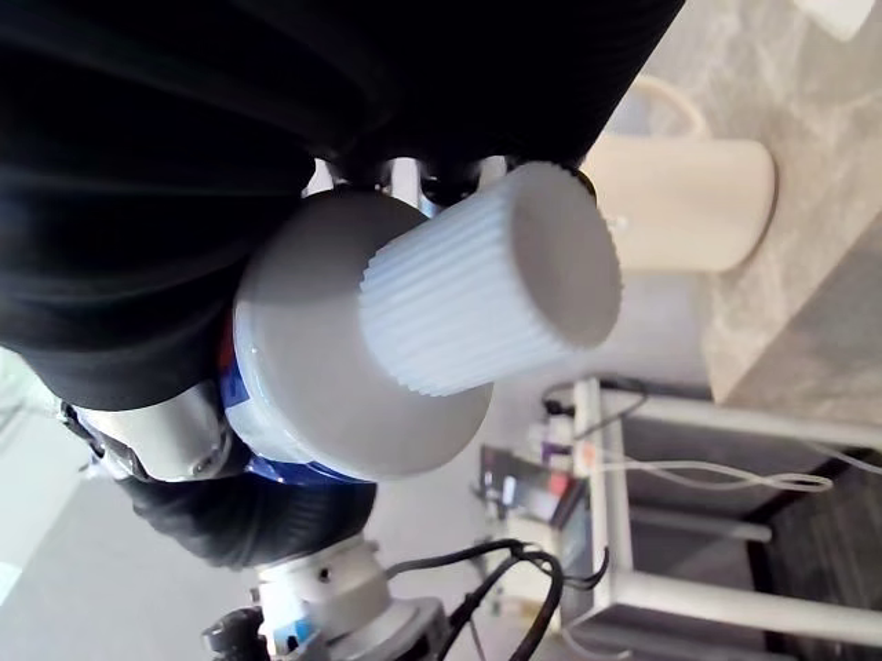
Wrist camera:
If the cream mug were put where the white ribbed cap at [496, 295] is and the white ribbed cap at [496, 295] where the cream mug is, would the white ribbed cap at [496, 295] be moving toward the camera? Answer: No
Suppose a sheet of paper hides the photo's left half. Would most of the cream mug be hidden? Answer: No
Sweeping your eyes across this photo in one direction, from which side, right or left, should you start so that the white ribbed cap at [496, 295] is seen before the cream mug? Answer: Left
Which direction should the white ribbed cap at [496, 295] be pushed, away from the camera or toward the camera, so it ends up the same distance from the lens as the cream mug? Answer: Away from the camera
